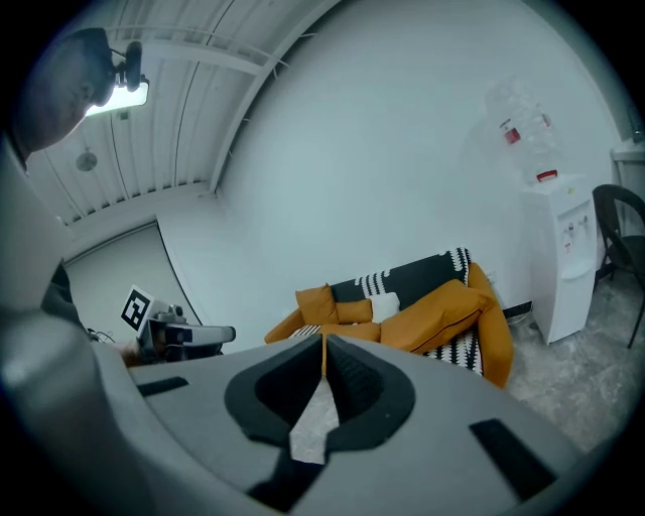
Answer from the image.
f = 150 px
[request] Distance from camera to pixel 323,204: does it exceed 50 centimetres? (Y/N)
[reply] Y
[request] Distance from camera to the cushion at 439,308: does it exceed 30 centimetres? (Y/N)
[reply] Y
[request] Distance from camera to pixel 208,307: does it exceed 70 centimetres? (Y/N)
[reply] Y
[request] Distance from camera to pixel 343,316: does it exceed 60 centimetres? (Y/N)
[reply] Y
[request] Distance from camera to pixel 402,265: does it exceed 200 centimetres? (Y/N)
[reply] N
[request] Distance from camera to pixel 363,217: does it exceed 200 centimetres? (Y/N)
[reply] N
